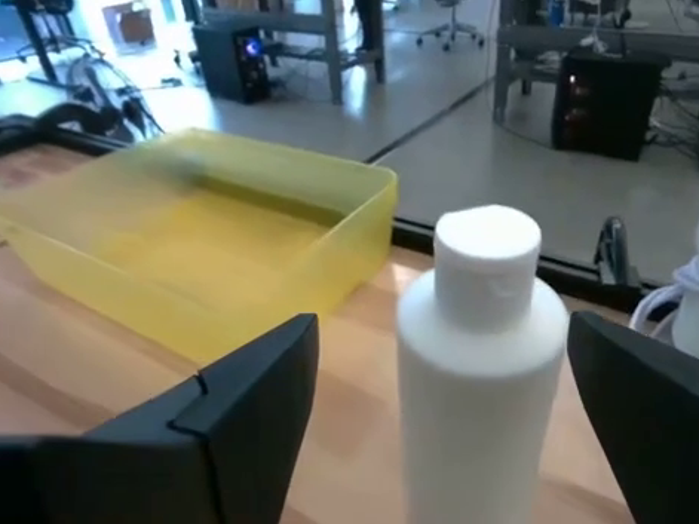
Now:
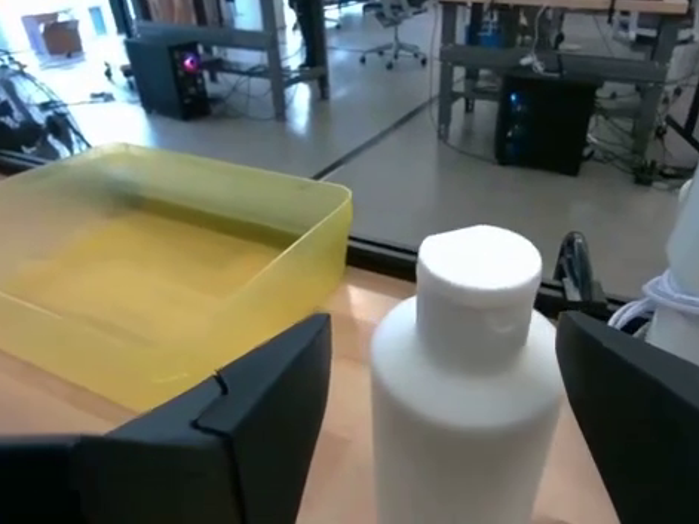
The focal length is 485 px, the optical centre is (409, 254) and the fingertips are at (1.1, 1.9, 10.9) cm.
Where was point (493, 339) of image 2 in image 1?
[498, 302]
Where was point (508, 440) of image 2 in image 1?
[511, 388]
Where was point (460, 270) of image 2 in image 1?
[470, 243]
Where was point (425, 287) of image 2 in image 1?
[440, 257]
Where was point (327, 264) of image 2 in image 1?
[372, 243]
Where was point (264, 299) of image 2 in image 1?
[316, 273]
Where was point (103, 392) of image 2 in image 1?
[175, 348]
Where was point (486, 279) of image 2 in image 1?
[490, 250]
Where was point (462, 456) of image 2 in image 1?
[470, 400]
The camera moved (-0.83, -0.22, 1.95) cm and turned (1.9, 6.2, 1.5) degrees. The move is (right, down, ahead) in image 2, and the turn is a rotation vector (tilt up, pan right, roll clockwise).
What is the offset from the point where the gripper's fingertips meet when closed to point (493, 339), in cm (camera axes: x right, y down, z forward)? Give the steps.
In image 1: (498, 302)
Lens distortion: small
Without the rotation = (498, 302) rotated by (-1.9, -6.2, -1.5) degrees = (446, 316)
Disparity in x = 446 − 493 = -47 px
Pixels from centre = 446 − 409 = 37 px
Depth = (focal length × move right − pixels from centre × move ahead) / disparity = (485 × (-0.83) − 37 × 1.95) / (-47) = (-402.55 − 72.15) / (-47) = -474.7 / (-47) = 10.1 cm
Right of the camera = (x − centre x) × depth / focal length = (493 − 409) × 10.1 / 485 = 1.7 cm
Down from the camera = (y − centre y) × depth / focal length = (339 − 254) × 10.1 / 485 = 1.8 cm
Offset = (right, down, depth) − fingertips = (1.7, 1.8, 10.1) − (1.1, 1.9, 10.9) = (0.6, -0.1, -0.8) cm
Between the fingers? yes
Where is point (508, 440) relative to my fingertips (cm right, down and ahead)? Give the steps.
In image 1: (511, 388)
Lens distortion: small
Without the rotation = (511, 388) rotated by (-1.9, -6.2, -1.5) degrees = (462, 401)
Disparity in x = 462 − 508 = -46 px
Pixels from centre = 462 − 409 = 53 px
Depth = (focal length × move right − pixels from centre × move ahead) / disparity = (485 × (-0.83) − 53 × 1.95) / (-46) = (-402.55 − 103.35) / (-46) = -505.9 / (-46) = 11.0 cm
Right of the camera = (x − centre x) × depth / focal length = (508 − 409) × 11.0 / 485 = 2.2 cm
Down from the camera = (y − centre y) × depth / focal length = (440 − 254) × 11.0 / 485 = 4.2 cm
Offset = (right, down, depth) − fingertips = (2.2, 4.2, 11.0) − (1.1, 1.9, 10.9) = (1.1, 2.3, 0.1) cm
Between the fingers? no
